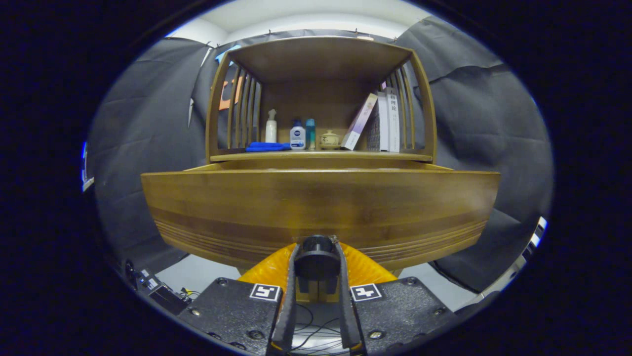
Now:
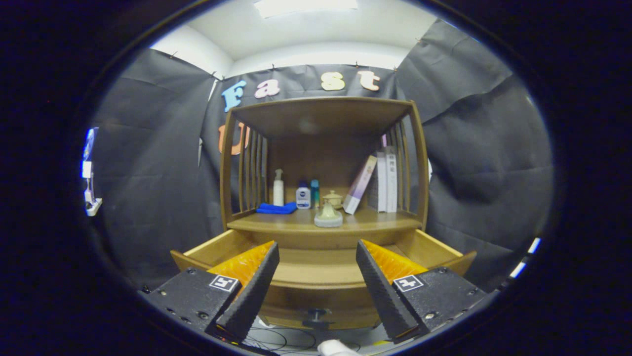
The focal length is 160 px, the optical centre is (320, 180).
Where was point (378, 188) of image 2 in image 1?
[379, 126]
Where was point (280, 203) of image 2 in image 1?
[272, 141]
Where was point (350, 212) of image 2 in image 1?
[349, 148]
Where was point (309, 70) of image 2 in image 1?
[307, 33]
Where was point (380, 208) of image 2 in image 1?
[381, 147]
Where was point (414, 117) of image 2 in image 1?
[415, 62]
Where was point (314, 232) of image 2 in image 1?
[311, 154]
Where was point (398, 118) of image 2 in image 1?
[399, 64]
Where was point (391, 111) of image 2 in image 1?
[392, 55]
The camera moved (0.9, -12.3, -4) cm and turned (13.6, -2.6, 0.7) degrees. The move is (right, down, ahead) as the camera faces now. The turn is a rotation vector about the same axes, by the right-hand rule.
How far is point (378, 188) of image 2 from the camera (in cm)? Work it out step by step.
Match in image 1: (379, 126)
Lens distortion: too large to triangulate
Depth by eye: about 53.2 cm
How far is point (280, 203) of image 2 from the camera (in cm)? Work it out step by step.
Match in image 1: (272, 141)
Lens distortion: too large to triangulate
Depth by eye: about 65.0 cm
